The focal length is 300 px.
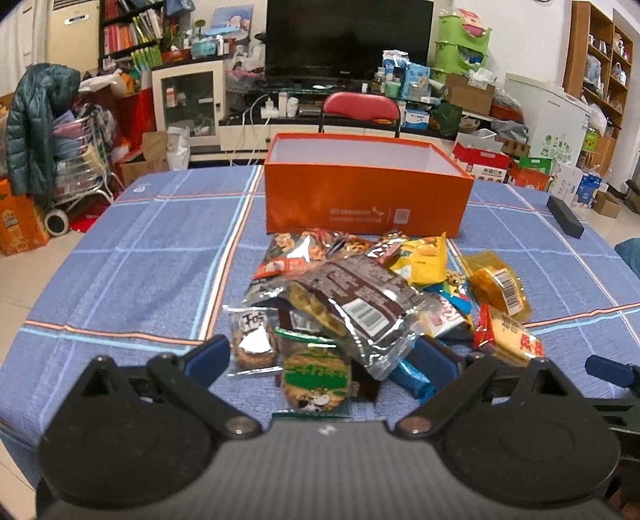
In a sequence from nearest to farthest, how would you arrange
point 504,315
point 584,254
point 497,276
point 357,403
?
point 357,403, point 504,315, point 497,276, point 584,254

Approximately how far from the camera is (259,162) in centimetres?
161.3

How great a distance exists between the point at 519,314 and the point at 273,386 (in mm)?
267

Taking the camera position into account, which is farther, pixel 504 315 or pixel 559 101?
pixel 559 101

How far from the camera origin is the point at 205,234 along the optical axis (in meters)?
0.404

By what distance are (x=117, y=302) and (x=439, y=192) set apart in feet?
1.438

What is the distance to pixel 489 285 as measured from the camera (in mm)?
302

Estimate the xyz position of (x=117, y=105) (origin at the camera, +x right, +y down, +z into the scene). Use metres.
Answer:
(-1.199, -0.900, 1.169)

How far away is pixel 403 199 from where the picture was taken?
15.20 inches

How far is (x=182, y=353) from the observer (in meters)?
0.249

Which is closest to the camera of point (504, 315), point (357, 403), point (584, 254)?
point (357, 403)

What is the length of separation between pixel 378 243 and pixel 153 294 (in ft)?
0.874

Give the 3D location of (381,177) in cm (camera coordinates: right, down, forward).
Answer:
(6.5, -11.2, 36.5)

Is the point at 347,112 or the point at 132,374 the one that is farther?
the point at 347,112

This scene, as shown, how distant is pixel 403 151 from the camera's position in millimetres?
508

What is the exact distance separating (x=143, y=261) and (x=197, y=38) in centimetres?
181.6

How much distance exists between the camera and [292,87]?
1497 millimetres

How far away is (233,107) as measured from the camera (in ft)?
5.050

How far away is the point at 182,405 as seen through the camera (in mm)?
68

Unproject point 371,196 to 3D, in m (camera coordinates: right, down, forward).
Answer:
(0.053, -0.090, 0.381)

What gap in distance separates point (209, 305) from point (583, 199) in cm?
265.2

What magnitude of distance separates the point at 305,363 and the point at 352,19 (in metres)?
1.936

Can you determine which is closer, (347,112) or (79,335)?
(79,335)
